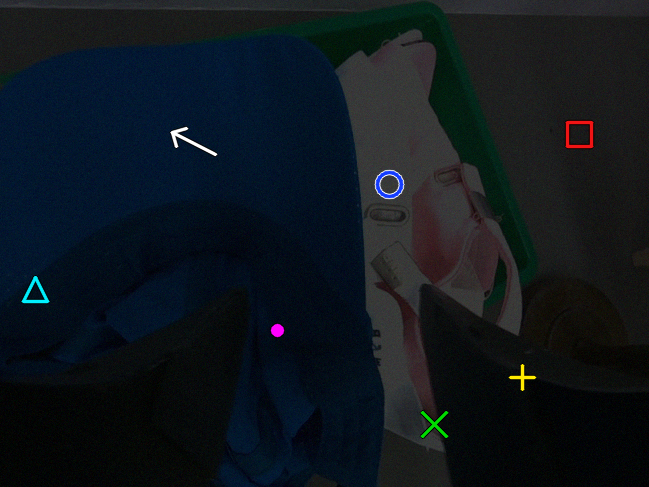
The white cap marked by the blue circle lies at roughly 7.6 inches from the camera.
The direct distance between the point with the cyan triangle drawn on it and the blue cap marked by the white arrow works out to 3.5 inches.
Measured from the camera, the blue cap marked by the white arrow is 7.1 inches away.
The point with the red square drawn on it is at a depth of 18.5 inches.
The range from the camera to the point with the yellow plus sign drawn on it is 2.6 inches.
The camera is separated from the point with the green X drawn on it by 8.3 inches.
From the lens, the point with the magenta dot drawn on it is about 6.8 inches away.
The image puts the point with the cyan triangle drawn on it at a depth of 6.5 inches.
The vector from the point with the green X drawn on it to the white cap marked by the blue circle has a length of 5.1 inches.
